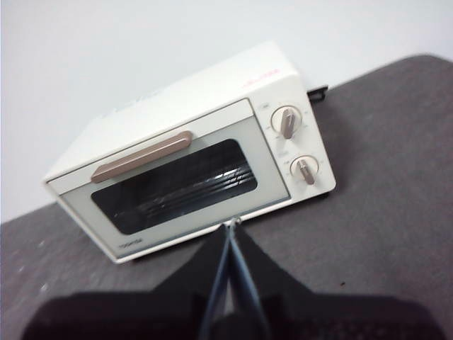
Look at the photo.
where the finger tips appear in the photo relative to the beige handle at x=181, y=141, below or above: below
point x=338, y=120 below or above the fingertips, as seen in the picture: above
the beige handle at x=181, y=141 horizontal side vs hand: left
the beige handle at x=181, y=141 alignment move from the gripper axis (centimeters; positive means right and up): [-5.7, -3.0]
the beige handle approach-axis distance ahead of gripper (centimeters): 23.7
